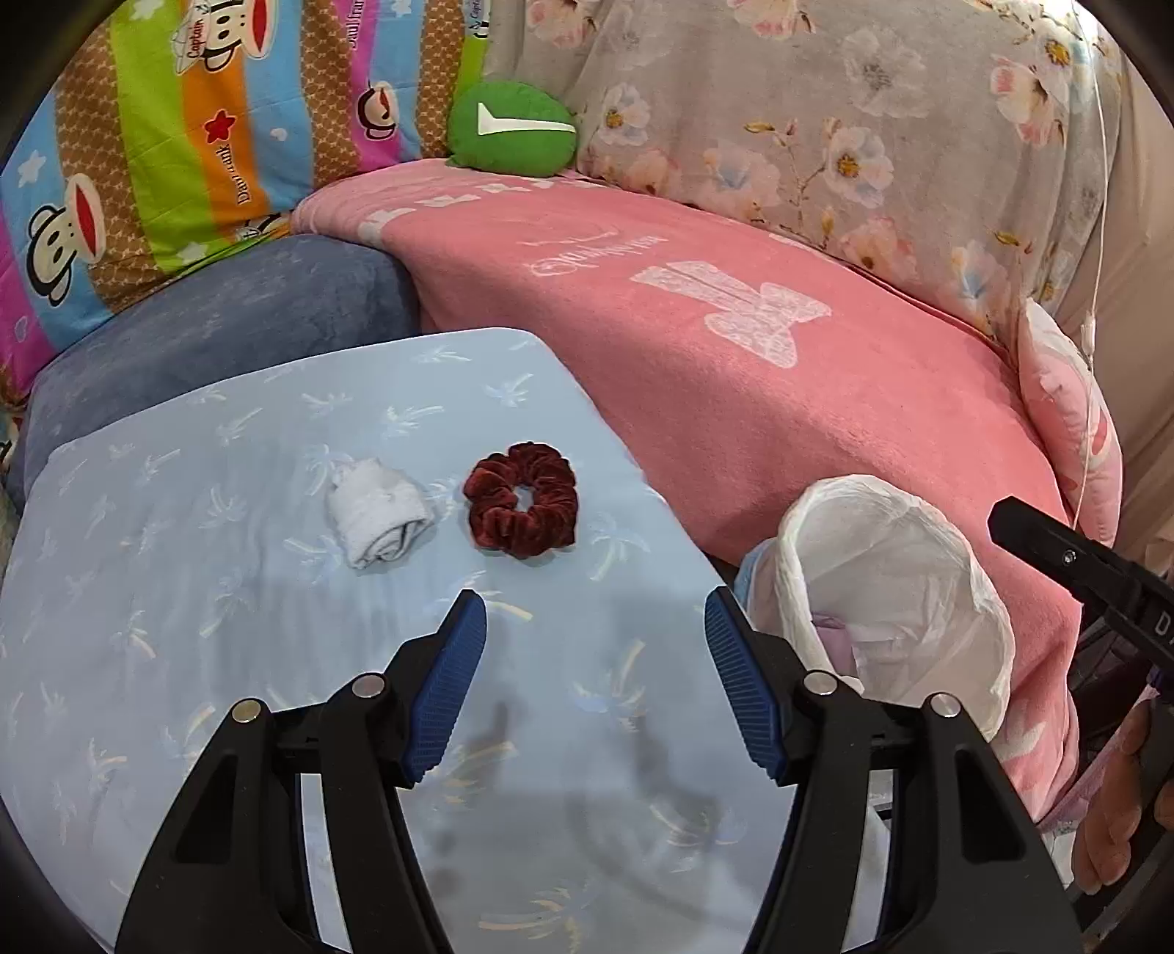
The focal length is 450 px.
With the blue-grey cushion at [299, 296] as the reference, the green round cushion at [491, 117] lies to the right in the picture.
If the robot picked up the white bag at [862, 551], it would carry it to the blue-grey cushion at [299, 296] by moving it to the left in the frame.
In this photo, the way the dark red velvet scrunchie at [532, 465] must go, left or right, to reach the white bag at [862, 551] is right.
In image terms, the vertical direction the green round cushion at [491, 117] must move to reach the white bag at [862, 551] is down.
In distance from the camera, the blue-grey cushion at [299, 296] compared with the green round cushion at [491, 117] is closer.
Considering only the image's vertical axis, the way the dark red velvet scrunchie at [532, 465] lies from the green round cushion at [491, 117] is down.
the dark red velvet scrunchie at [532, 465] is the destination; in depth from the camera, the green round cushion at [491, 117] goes closer
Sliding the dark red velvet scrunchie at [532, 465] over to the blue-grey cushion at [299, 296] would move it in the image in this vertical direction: up.
